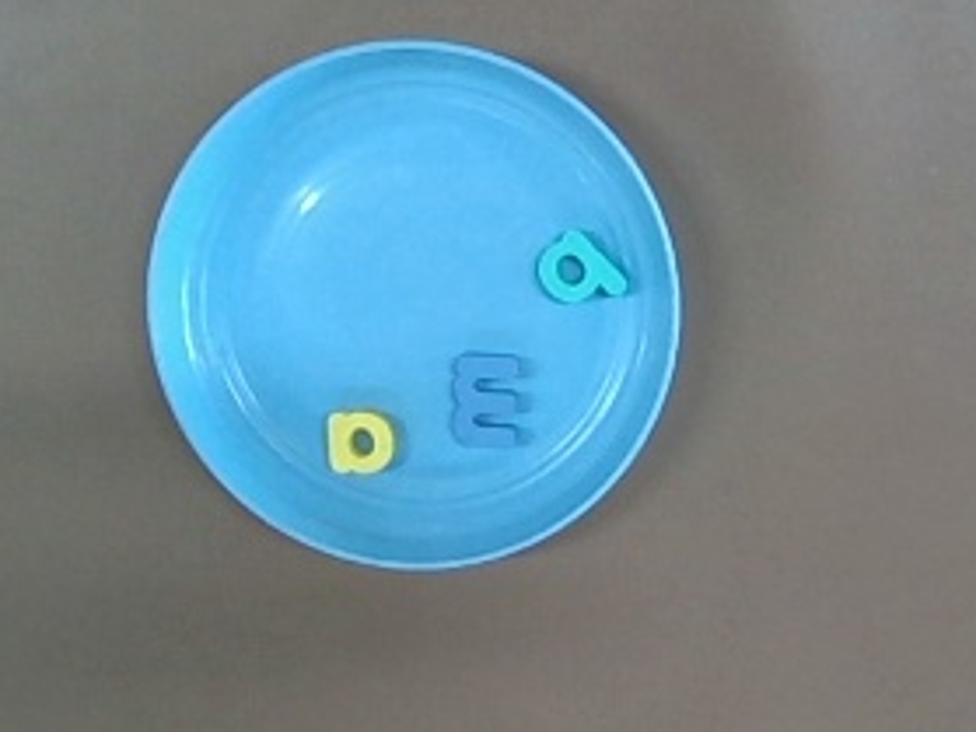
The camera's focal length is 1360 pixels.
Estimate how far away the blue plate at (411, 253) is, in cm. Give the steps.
True size ≈ 19.6 cm
Opposite edges: (226, 116), (602, 492)
Size in pixels = √((602 − 226)² + (492 − 116)²) = 532 px
Distance = focal length × true size ÷ size in pixels = 1360 × 19.6 ÷ 532 = 50.1 cm
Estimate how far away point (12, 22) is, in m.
0.511
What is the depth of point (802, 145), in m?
0.517
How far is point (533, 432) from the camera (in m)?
0.527
